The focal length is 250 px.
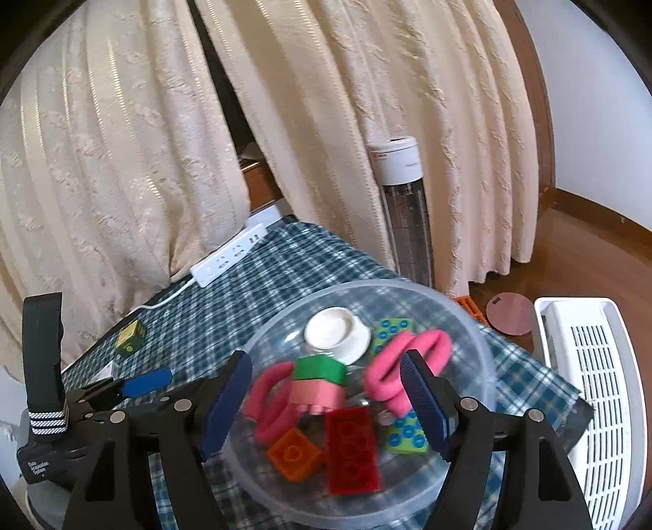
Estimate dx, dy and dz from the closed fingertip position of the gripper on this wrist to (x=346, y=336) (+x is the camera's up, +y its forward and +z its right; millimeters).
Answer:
(-9, 98, 16)

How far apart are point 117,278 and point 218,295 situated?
0.996 feet

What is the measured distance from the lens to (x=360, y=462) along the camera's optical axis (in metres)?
0.134

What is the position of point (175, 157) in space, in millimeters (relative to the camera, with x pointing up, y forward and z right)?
(284, 421, -333)

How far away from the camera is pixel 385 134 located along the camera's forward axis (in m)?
0.560

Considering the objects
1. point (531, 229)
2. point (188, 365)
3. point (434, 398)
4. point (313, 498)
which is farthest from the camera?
point (531, 229)

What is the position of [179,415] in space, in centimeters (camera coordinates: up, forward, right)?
(-4.2, 6.4, -4.9)

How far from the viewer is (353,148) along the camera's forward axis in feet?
1.443

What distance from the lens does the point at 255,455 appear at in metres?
0.171

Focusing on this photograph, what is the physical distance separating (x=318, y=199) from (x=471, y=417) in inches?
23.26

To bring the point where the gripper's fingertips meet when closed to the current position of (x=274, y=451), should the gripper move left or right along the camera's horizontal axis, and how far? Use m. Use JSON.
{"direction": "left", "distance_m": 0.041}

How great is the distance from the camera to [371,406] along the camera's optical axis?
0.545ft

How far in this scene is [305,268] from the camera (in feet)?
1.266

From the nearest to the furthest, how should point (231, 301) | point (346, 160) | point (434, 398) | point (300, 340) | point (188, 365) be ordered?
point (434, 398)
point (300, 340)
point (188, 365)
point (231, 301)
point (346, 160)

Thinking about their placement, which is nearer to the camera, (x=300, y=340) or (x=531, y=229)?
(x=300, y=340)

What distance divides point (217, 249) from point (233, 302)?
0.533 feet

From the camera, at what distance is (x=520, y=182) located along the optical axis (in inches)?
32.69

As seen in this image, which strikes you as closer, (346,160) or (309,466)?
(309,466)

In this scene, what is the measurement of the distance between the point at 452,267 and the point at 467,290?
0.246 meters

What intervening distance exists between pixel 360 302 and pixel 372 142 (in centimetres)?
42.4

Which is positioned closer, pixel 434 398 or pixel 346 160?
pixel 434 398

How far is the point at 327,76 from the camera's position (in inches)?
13.59

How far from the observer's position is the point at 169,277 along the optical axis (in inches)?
19.82

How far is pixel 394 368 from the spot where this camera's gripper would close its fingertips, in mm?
69

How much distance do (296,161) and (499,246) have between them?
1.026 metres

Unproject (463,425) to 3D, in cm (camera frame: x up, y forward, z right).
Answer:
(-4.6, 6.5, 4.5)

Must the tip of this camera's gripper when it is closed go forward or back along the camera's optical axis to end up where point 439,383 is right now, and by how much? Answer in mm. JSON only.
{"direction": "back", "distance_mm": 45}
